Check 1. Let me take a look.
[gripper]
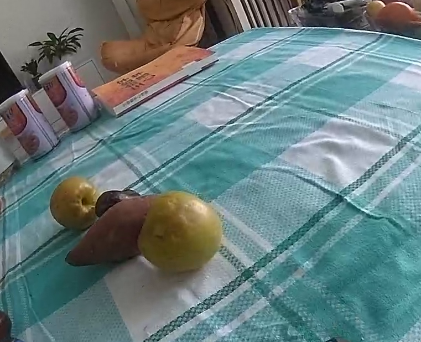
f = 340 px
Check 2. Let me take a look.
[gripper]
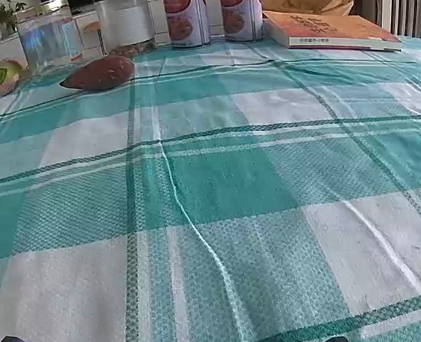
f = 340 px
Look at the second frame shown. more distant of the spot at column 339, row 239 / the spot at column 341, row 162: The spot at column 341, row 162.
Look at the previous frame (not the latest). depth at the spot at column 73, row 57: 2632 millimeters.
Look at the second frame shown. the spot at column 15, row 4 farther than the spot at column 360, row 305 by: 2193 millimeters.
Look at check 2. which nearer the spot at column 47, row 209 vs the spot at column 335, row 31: The spot at column 47, row 209.
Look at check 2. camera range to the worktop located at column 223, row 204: 201 millimeters.
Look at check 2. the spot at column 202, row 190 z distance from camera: 213 millimeters.
